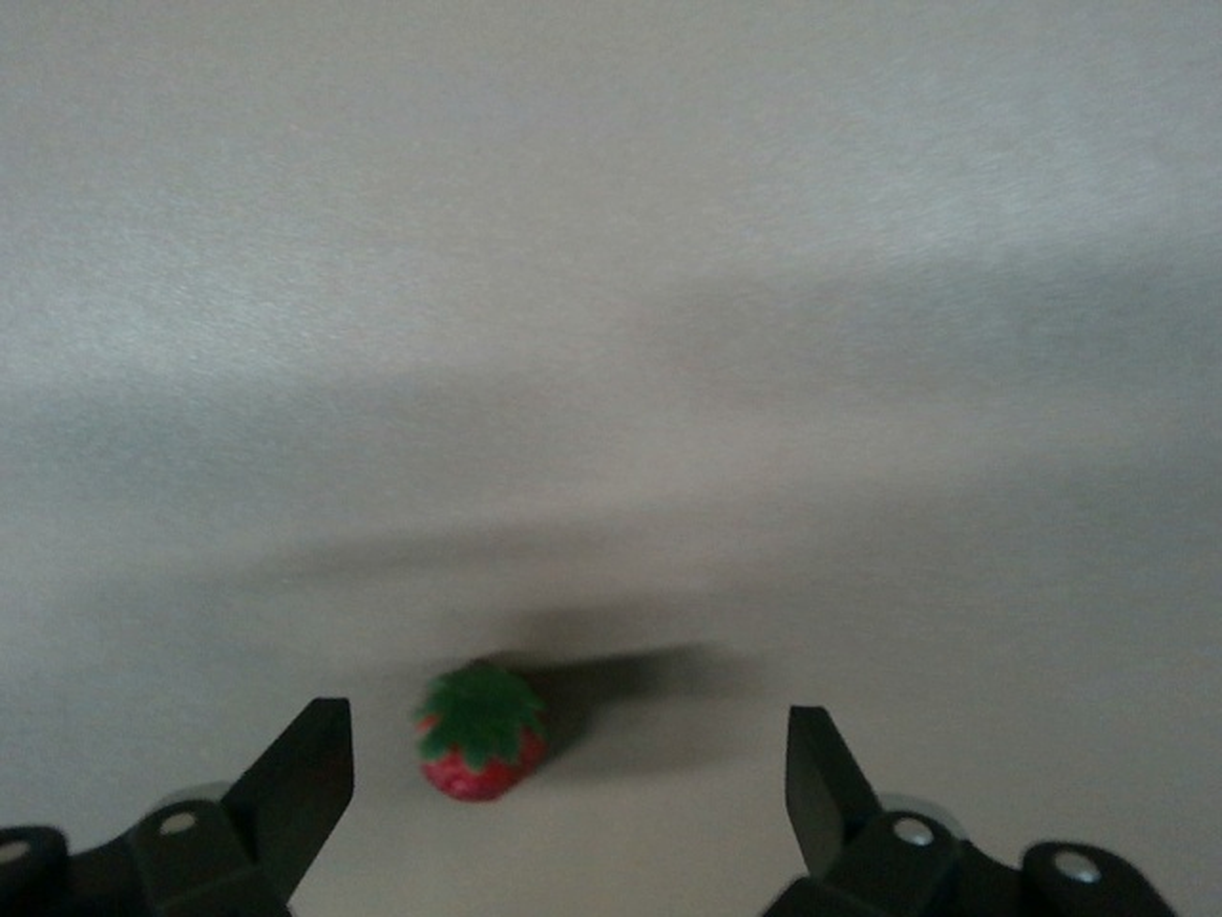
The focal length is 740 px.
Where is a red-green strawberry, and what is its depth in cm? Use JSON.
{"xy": [478, 717], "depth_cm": 17.5}
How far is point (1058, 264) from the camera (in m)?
0.168
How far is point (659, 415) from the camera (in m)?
0.176
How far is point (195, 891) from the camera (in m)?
0.084
